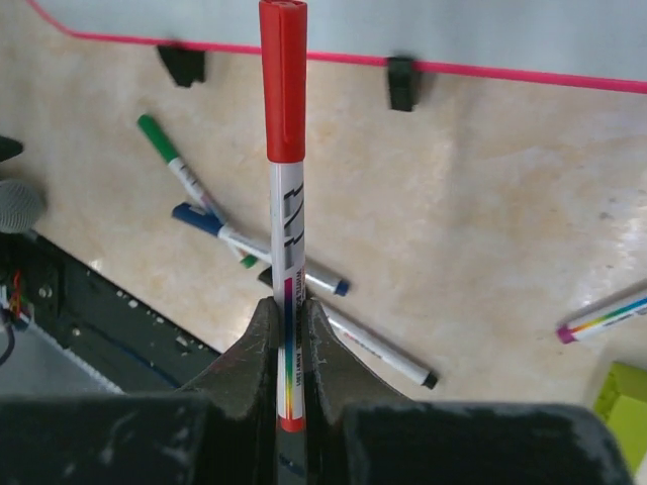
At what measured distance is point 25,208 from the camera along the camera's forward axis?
40.7 centimetres

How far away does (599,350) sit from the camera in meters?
0.240

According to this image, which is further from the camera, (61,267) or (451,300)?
(61,267)

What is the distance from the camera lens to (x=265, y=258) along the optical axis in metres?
0.305

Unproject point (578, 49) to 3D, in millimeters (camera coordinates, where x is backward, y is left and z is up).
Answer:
(-176, -101, 77)

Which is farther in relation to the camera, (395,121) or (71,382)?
(71,382)

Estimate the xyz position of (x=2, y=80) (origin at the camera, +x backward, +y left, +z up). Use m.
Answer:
(-0.403, 0.308, 0.156)

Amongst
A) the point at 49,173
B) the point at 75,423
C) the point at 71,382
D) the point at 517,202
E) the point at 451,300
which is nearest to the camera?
the point at 75,423

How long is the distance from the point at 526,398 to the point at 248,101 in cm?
25.8

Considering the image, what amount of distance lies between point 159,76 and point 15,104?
0.636ft

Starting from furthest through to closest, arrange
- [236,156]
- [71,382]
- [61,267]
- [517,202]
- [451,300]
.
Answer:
[71,382]
[61,267]
[236,156]
[451,300]
[517,202]

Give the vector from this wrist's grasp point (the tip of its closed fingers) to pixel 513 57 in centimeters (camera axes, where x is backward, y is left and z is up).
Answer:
(-4.2, -9.1, 10.2)

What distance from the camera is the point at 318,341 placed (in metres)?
0.100

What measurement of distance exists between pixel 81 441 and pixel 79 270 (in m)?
0.462

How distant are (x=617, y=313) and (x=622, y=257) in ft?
0.094

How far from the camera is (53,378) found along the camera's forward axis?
0.513m

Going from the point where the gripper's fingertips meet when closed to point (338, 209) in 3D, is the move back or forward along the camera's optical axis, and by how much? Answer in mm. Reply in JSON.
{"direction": "forward", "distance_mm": 137}

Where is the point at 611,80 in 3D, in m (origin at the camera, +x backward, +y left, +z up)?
(-0.183, -0.118, 0.067)

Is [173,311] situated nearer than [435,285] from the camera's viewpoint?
No

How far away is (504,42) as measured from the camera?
18.7 cm

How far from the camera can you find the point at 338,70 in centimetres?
26.0

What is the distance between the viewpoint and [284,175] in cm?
11.9

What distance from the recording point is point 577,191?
22.4cm

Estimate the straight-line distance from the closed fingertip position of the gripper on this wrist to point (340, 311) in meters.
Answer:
0.162

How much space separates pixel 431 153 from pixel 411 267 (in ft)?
0.233

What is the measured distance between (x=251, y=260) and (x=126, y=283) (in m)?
0.158

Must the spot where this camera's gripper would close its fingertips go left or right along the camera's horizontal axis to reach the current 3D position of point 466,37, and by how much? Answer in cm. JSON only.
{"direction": "right", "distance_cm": 7.2}
